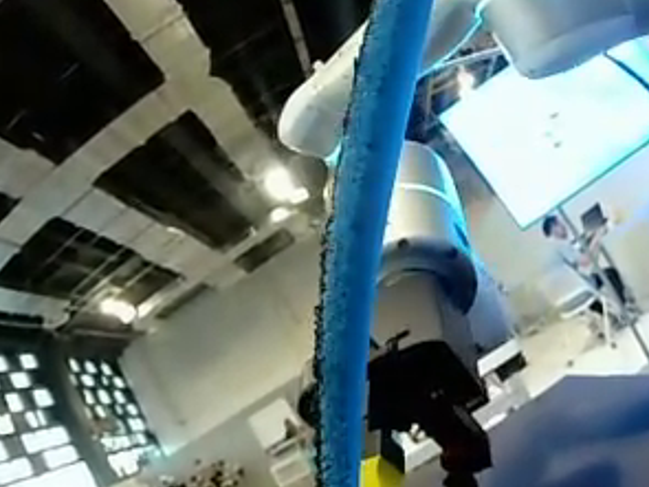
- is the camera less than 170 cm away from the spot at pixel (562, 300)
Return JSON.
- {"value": false}
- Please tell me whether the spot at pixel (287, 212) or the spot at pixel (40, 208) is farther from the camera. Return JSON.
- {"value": "spot at pixel (287, 212)"}
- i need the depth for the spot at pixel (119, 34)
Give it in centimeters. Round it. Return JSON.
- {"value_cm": 421}
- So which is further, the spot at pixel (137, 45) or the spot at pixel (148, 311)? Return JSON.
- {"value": "spot at pixel (148, 311)"}
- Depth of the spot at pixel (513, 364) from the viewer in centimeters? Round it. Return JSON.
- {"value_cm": 441}
